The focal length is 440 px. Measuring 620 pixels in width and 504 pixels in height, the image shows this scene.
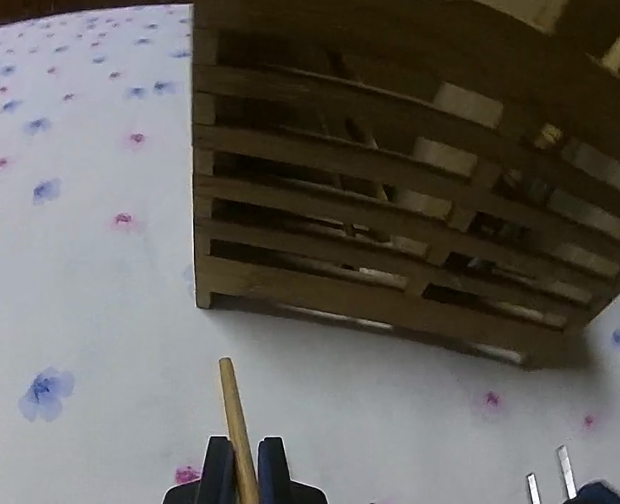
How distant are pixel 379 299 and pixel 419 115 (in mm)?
66

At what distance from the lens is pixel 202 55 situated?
8.4 centimetres

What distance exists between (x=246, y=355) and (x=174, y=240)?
5.5cm

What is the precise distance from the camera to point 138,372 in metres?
0.126

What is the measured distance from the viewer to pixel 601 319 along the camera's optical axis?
0.652ft

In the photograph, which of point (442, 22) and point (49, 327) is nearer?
point (442, 22)

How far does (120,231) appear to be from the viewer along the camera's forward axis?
0.162m

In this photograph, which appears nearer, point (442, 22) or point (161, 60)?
point (442, 22)

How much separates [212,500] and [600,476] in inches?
6.32

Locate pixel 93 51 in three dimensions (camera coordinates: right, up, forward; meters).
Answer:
(-0.144, 0.151, 0.267)

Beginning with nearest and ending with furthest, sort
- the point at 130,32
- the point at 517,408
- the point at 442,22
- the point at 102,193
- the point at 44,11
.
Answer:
the point at 442,22, the point at 517,408, the point at 102,193, the point at 130,32, the point at 44,11

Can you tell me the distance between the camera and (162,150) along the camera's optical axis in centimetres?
20.0

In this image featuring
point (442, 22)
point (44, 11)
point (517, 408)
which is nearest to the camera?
point (442, 22)

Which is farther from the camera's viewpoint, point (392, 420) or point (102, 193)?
point (102, 193)

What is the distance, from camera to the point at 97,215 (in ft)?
0.540

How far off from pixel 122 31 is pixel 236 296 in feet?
0.884

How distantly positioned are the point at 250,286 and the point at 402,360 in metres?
0.060

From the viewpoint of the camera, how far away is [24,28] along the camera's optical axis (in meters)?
0.297

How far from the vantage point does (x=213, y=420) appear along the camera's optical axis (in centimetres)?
12.2

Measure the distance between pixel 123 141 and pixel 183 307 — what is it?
4.08 inches

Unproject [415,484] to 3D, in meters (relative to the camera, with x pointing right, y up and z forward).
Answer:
(0.035, -0.070, 0.122)

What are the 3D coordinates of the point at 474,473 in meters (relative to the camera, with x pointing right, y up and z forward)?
(0.059, -0.071, 0.129)

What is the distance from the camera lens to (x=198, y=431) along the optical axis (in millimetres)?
119
